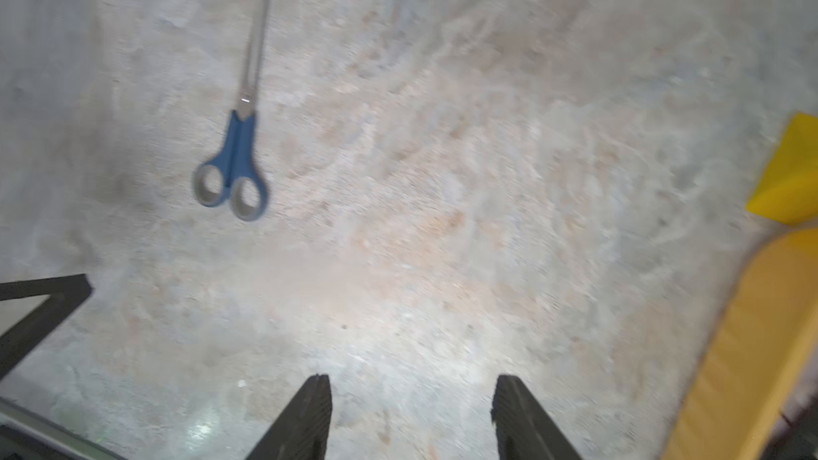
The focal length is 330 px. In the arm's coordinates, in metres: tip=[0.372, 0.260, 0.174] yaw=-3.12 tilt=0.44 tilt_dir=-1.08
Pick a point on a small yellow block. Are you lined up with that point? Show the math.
Small yellow block: at (807, 170)
Spot straight below the gripper: (460, 249)
Error right in the picture ≈ 0.190 m
Error up in the picture ≈ 0.057 m
Picture right, in the arm's axes = (cos(yaw), sin(yaw)) = (cos(-3.12), sin(-3.12)) = (-1.000, -0.022)
Picture up, in the arm's axes = (-sin(yaw), cos(yaw)) = (0.022, -1.000)
Move = error right × picture right + error up × picture up = 0.190 × (-1.000, -0.022) + 0.057 × (0.022, -1.000) = (-0.189, -0.061) m
Goal = tip + move = (0.372, 0.260) + (-0.189, -0.061) = (0.183, 0.199) m
Length of the move = √((-0.189)² + (-0.061)²) = 0.199 m
Lined up (within 0.02 m)? 0.199 ≥ 0.02, so no
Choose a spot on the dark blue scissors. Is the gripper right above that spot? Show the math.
Dark blue scissors: at (231, 164)
Spot straight below the gripper: (460, 249)
Error right in the picture ≈ -0.194 m
Error up in the picture ≈ 0.059 m
Picture right, in the arm's axes = (cos(yaw), sin(yaw)) = (cos(-3.12), sin(-3.12)) = (-1.000, -0.022)
Picture up, in the arm's axes = (-sin(yaw), cos(yaw)) = (0.022, -1.000)
Move = error right × picture right + error up × picture up = -0.194 × (-1.000, -0.022) + 0.059 × (0.022, -1.000) = (0.195, -0.055) m
Goal = tip + move = (0.372, 0.260) + (0.195, -0.055) = (0.567, 0.205) m
Length of the move = √(0.195² + (-0.055)²) = 0.203 m
Lined up (within 0.02 m)? 0.203 ≥ 0.02, so no
